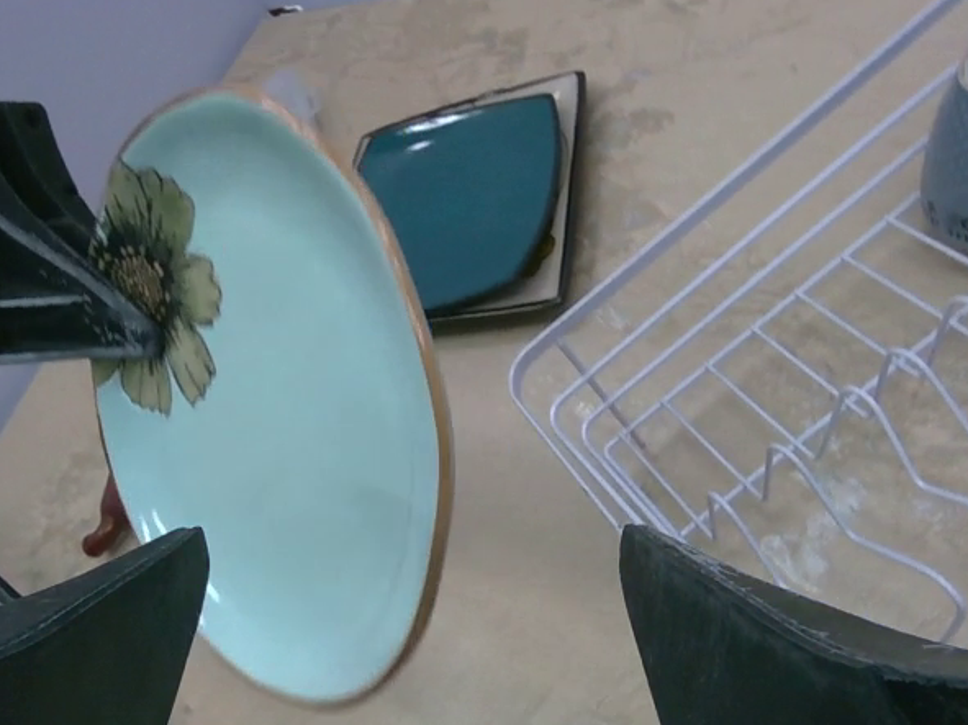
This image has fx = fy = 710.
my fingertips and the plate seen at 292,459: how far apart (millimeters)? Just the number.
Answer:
85
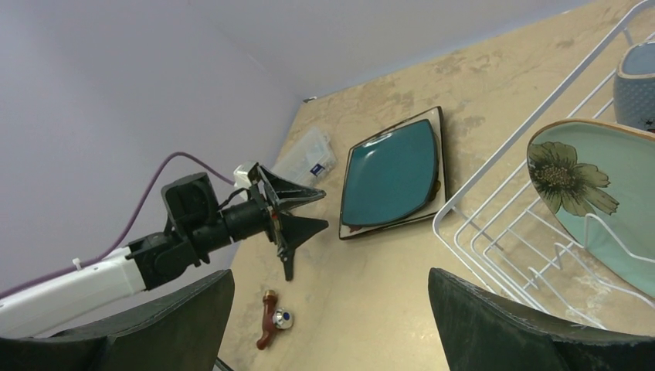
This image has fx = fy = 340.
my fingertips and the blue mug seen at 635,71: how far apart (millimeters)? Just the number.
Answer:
339
